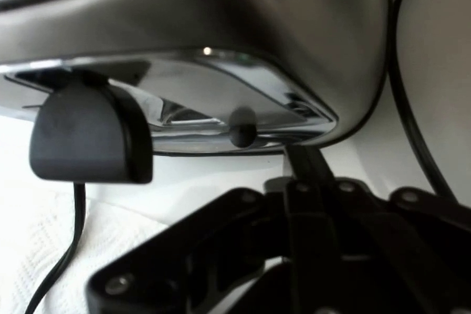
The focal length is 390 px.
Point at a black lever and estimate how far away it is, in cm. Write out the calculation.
Location: (87, 138)
Opposite edges: (32, 130), (149, 130)
Size in the image = 149 - 32 = 117 px
Actual size ≈ 3.5 cm
Distance = focal length × actual size / size in the image = 390 × 3.5 / 117 = 11.7 cm
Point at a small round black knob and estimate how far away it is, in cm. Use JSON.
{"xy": [243, 133], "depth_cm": 17.9}
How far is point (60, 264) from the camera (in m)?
0.273
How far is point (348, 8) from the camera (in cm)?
10.9
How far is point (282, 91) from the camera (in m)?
0.113
